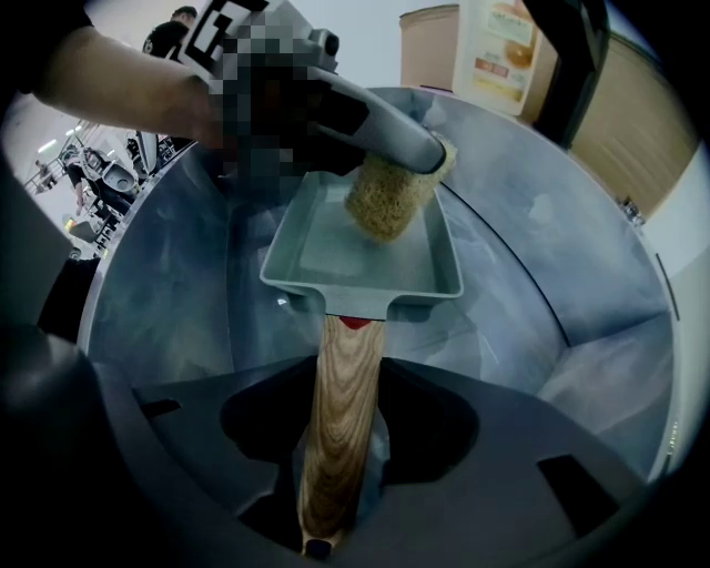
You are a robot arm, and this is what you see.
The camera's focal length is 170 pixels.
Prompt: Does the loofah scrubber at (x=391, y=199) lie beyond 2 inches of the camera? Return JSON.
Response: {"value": true}

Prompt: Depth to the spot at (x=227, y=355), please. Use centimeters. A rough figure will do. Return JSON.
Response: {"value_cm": 13}

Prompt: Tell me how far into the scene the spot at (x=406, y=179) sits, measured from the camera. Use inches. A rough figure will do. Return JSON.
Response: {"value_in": 4}

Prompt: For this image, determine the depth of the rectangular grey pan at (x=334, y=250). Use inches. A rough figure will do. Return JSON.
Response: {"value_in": 7}

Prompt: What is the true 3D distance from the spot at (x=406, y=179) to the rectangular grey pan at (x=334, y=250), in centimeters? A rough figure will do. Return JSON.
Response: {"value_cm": 10}

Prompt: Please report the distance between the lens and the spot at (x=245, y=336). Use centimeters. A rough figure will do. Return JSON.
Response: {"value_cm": 14}

